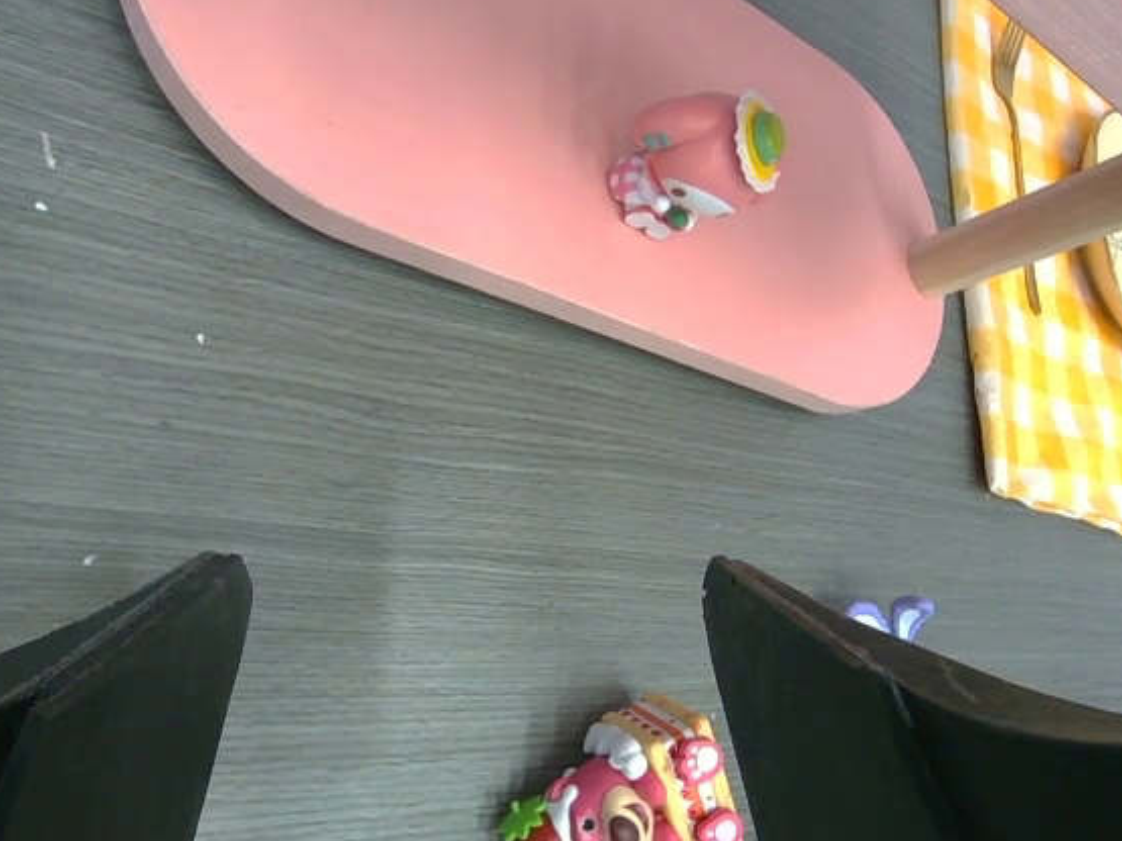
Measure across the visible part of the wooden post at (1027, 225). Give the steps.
Actual size ≈ 2.8 cm
Edges: (1017, 199), (1041, 257)
Apparent size = √((1041 - 1017)² + (257 - 199)²) = 63 px
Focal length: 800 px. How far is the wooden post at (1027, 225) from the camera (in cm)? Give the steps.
Distance = focal length × actual size / apparent size = 800 × 2.8 / 63 = 35.6 cm
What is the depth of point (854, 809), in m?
0.090
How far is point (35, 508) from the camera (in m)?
0.211
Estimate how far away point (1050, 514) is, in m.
0.482
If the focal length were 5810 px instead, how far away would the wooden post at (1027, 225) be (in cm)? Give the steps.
Distance = focal length × actual size / apparent size = 5810 × 2.8 / 63 = 258.2 cm
